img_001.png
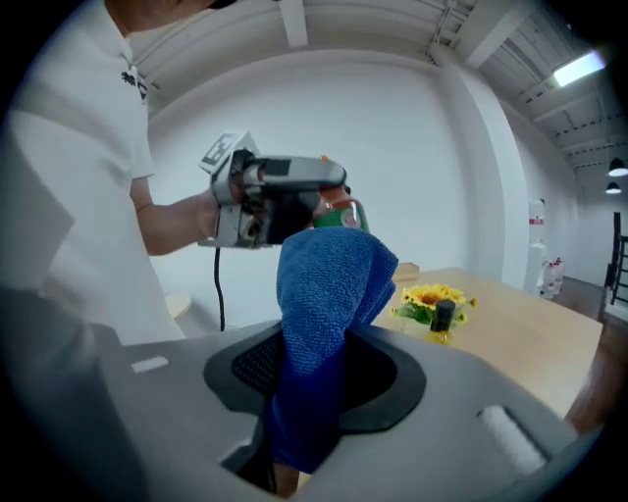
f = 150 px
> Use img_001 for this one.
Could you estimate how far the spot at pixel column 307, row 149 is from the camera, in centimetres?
83.1
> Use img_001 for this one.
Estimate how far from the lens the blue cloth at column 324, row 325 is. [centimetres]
7.5
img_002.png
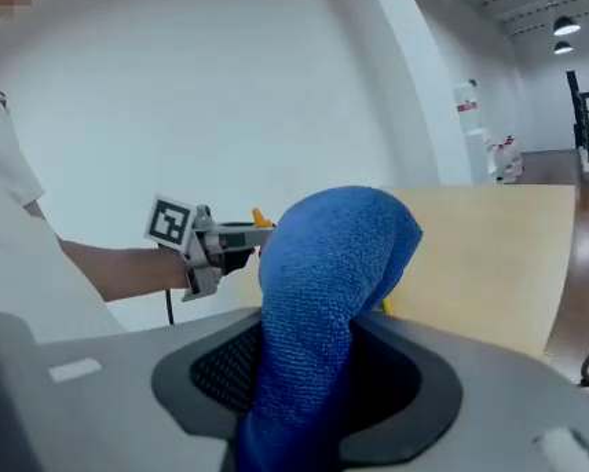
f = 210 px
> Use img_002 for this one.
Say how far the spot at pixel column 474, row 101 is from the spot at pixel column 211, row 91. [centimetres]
205.9
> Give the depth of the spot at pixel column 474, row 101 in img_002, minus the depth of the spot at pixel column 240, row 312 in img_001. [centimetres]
29.4
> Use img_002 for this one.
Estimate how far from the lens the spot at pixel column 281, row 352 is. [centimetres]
8.4
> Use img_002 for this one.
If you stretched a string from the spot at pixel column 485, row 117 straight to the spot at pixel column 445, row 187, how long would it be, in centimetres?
225.1
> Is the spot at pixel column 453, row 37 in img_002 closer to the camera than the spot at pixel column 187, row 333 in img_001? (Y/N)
N.
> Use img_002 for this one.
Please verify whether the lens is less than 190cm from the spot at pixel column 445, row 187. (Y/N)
Y.
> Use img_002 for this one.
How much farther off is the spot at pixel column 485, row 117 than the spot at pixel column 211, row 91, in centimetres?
95.0
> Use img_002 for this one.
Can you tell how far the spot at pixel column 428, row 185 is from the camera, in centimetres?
120.7
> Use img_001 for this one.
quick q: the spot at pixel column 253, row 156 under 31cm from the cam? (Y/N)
Y.
